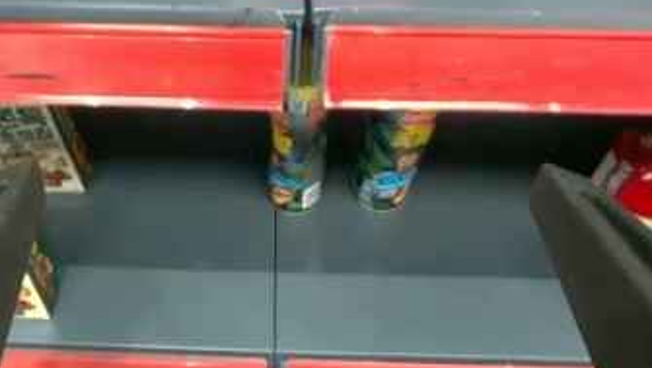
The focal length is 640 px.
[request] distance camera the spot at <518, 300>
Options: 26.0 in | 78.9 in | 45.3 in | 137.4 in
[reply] 26.0 in
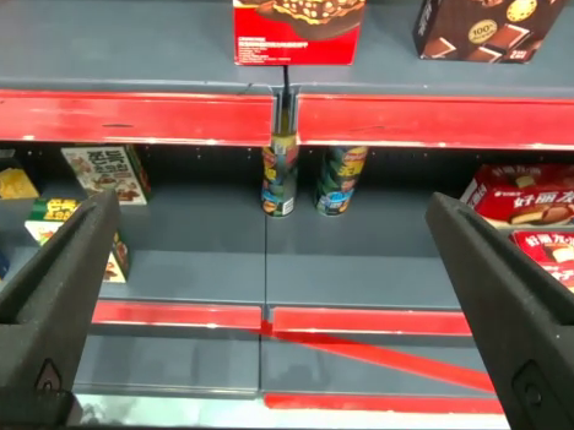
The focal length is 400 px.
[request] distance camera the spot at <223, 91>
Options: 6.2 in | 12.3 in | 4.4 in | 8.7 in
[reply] 12.3 in
